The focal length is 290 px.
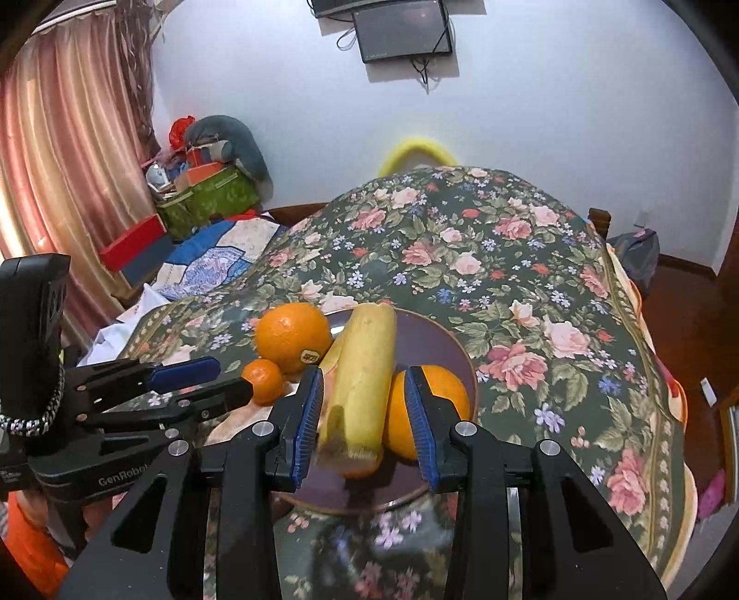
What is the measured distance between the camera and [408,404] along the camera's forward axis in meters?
0.104

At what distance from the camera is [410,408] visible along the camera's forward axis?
0.333 ft

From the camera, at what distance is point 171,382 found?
15.6 centimetres

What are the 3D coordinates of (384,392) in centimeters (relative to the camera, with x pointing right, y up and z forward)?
(1.3, -4.8, 15.5)

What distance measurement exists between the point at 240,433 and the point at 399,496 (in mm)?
121

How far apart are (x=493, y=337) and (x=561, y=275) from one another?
0.540ft

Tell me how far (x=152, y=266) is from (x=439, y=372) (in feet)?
3.720

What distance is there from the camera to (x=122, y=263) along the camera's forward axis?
775 mm

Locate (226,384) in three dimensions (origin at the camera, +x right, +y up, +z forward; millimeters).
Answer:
(-78, -45, 149)

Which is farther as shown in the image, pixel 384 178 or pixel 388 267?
pixel 384 178

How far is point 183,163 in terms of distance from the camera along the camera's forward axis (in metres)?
1.302

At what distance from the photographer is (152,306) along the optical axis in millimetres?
622

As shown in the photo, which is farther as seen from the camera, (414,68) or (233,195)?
(233,195)

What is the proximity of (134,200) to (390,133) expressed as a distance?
1.487 metres

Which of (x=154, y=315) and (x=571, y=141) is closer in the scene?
(x=154, y=315)

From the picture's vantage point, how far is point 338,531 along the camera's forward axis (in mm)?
143

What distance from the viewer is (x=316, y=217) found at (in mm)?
611

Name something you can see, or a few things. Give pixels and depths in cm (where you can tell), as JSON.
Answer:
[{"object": "dark plate", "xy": [443, 341], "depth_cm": 23.6}, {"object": "floral cloth", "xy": [508, 258], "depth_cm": 35.0}, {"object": "monitor", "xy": [402, 33]}, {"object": "pink curtain", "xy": [59, 162]}]
